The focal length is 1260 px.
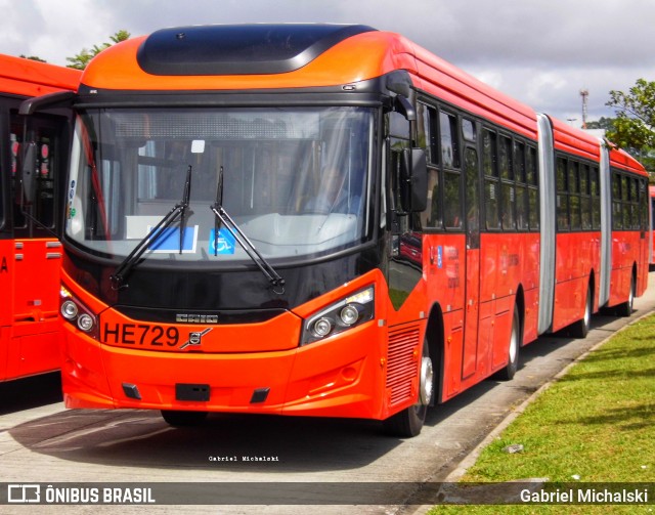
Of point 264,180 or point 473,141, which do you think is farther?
point 473,141

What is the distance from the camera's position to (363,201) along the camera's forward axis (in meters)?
9.28

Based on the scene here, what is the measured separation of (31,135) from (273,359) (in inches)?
125

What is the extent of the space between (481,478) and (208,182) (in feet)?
9.56

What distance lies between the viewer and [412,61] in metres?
10.6

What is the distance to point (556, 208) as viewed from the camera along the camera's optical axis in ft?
59.9

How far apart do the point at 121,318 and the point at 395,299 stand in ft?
6.89

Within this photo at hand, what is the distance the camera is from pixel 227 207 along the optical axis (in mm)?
9219

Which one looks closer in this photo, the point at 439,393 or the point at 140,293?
the point at 140,293

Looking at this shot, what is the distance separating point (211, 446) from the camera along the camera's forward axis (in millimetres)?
10469

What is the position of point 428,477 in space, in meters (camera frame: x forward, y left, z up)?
(9.21, -0.74, -1.61)

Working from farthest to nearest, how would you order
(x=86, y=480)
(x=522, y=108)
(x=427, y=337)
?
1. (x=522, y=108)
2. (x=427, y=337)
3. (x=86, y=480)

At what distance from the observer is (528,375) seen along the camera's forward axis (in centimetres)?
1641

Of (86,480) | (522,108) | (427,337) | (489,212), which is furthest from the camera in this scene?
(522,108)

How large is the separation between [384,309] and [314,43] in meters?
2.11

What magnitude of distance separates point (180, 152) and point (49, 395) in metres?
5.60

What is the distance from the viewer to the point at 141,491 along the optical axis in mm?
8367

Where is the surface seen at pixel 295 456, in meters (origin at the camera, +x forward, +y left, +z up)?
(10.05, 0.26, -1.59)

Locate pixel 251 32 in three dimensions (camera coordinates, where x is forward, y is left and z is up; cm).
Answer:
(983, 60, 176)

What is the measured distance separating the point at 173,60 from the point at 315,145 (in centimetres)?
134

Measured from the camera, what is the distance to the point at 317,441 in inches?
425

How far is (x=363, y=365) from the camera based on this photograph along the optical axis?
9.16 metres

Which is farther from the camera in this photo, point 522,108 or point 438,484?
point 522,108
